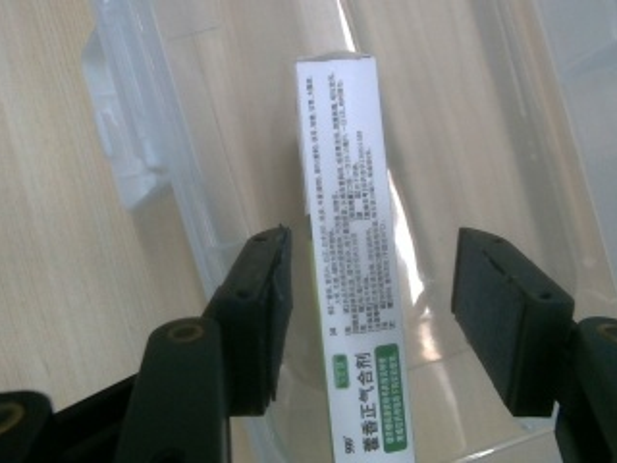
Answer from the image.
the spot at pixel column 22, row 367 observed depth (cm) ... 23.2
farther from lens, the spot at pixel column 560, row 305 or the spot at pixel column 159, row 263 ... spot at pixel column 159, row 263
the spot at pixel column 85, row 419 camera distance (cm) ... 6.4
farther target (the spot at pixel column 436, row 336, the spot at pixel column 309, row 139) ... spot at pixel column 436, row 336
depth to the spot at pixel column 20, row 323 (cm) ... 23.2
